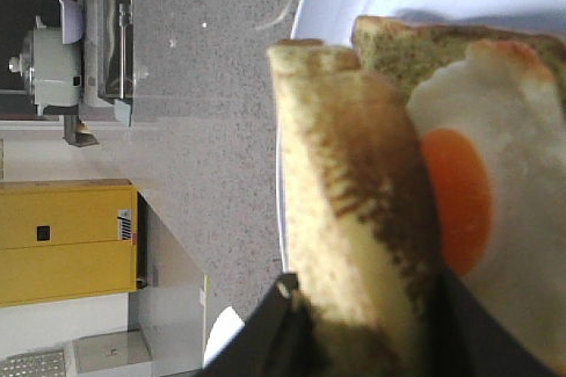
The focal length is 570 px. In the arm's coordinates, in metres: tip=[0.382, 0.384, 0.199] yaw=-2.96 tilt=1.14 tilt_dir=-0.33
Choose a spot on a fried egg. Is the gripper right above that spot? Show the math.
Fried egg: pixel (509, 205)
Going straight down, the gripper lands at: (498, 299)
Error right in the picture ≈ 0.005 m
Error up in the picture ≈ 0.020 m
Picture right, in the arm's axes = (cos(yaw), sin(yaw)) = (cos(-2.96), sin(-2.96)) = (-0.984, -0.181)
Picture up, in the arm's axes = (-sin(yaw), cos(yaw)) = (0.181, -0.984)
Move = error right · picture right + error up · picture up = 0.005 · (-0.984, -0.181) + 0.020 · (0.181, -0.984) = (-0.001, -0.021) m
Goal = tip + move = (0.382, 0.384) + (-0.001, -0.021) = (0.381, 0.363) m
Distance to move = √((-0.001)² + (-0.021)²) = 0.021 m
Lined up (within 0.02 m)? 0.021 ≥ 0.02, so no
